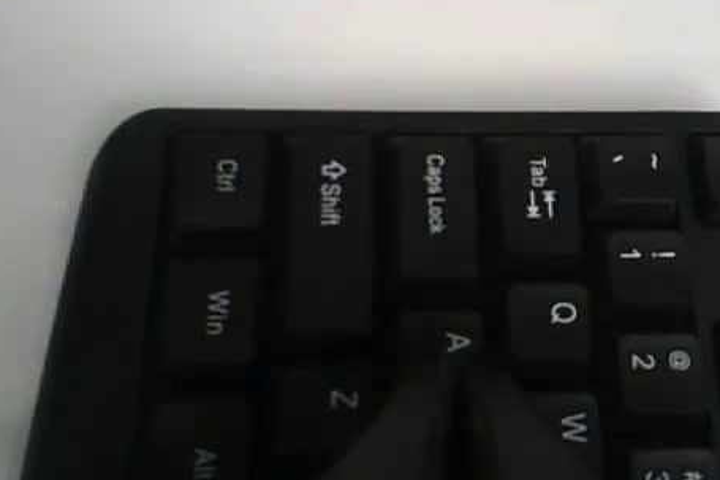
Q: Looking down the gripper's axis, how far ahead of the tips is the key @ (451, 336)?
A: 17 mm
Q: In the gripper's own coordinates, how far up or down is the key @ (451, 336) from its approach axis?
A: up: 11 mm
